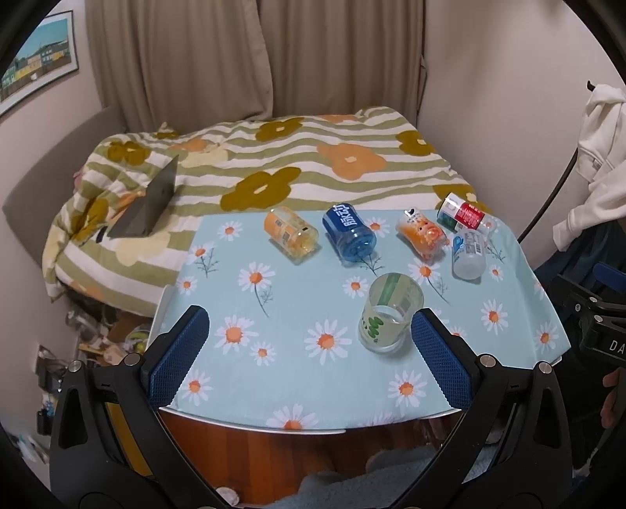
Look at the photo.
[request] Along the camera axes (x right, y down, z forward), how far is the blue cup from the camera in each direction? Give signed values in inches.
[reply] (2.3, -0.4, 14.6)
